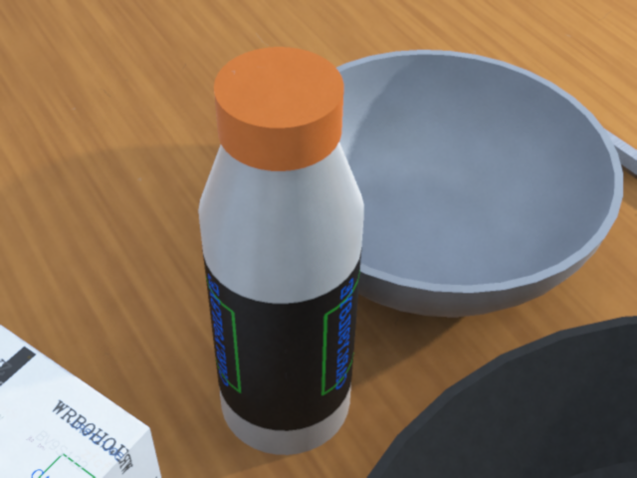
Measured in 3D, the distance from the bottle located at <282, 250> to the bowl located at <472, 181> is 17 centimetres.
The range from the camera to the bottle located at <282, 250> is 22 centimetres.
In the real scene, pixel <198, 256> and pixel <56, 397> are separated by 13 centimetres, point to point.
